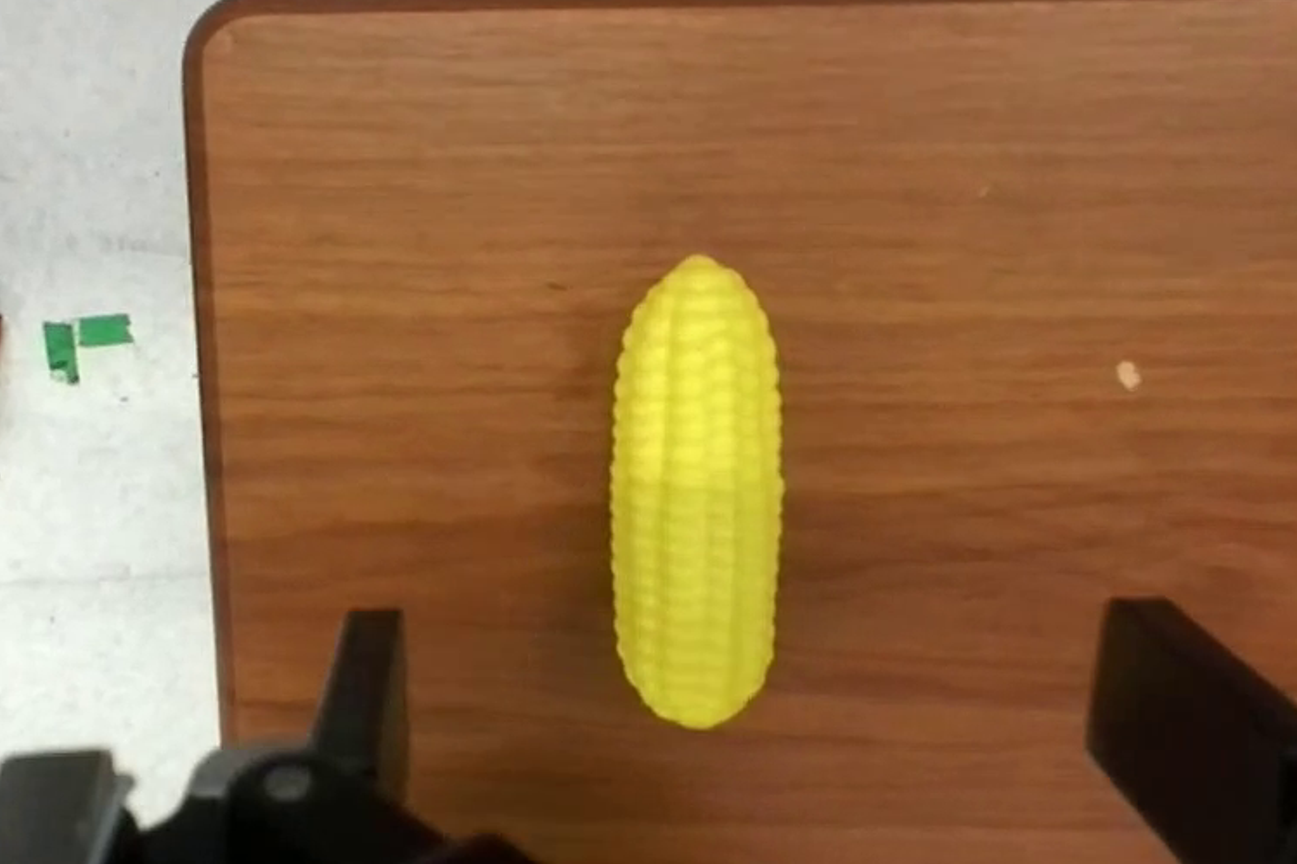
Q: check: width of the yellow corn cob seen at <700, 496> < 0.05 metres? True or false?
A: True
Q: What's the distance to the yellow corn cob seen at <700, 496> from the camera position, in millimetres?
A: 227 millimetres or so.
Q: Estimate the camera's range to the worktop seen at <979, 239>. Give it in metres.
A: Approximately 0.259 metres.
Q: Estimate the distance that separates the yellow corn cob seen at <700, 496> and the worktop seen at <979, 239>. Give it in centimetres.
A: ~8.7 centimetres
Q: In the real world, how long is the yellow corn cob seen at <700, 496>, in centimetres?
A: Around 8.9 centimetres, longest side.
